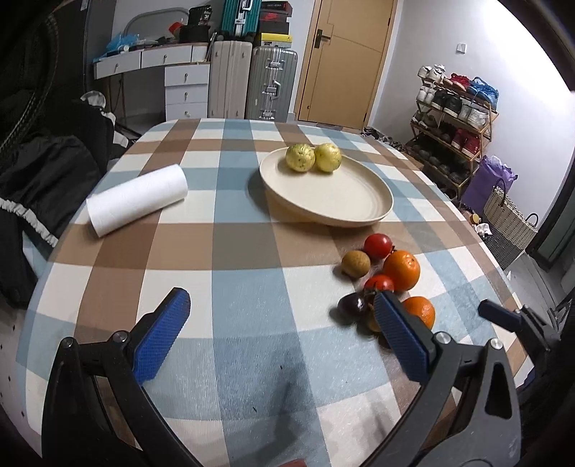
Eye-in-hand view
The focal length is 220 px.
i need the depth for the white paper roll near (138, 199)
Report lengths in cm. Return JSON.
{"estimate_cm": 19.7}
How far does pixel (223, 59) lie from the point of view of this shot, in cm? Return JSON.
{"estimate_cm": 120.8}
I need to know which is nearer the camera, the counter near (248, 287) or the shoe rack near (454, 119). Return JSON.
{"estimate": "counter"}
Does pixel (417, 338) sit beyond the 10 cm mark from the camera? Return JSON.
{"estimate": false}
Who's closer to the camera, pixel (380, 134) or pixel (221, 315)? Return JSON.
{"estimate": "pixel (221, 315)"}
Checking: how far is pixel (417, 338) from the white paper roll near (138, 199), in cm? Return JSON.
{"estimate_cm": 25.1}
